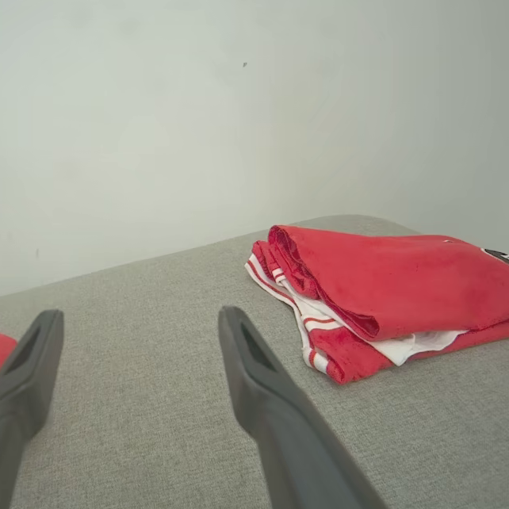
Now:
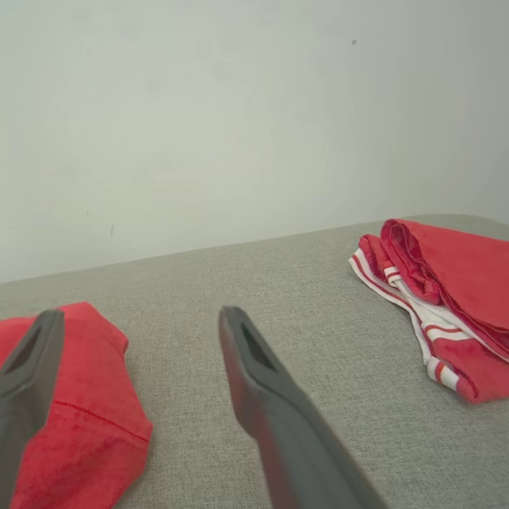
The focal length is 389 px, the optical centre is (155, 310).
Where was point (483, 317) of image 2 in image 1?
[348, 306]
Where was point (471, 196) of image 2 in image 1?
[364, 196]
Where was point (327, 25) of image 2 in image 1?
[217, 50]
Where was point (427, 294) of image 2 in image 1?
[306, 290]
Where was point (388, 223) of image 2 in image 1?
[273, 229]
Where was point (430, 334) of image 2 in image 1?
[308, 326]
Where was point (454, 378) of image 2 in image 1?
[324, 363]
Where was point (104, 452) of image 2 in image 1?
hidden
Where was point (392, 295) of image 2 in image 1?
[281, 293]
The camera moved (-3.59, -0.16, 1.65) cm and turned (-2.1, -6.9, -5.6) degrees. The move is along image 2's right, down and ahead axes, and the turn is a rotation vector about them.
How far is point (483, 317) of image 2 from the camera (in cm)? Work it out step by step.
In image 1: (348, 306)
Lens distortion: too large to triangulate
Depth ~ 23.3 cm
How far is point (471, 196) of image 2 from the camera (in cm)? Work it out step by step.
In image 1: (364, 196)
Lens distortion: too large to triangulate
Depth ~ 58.6 cm
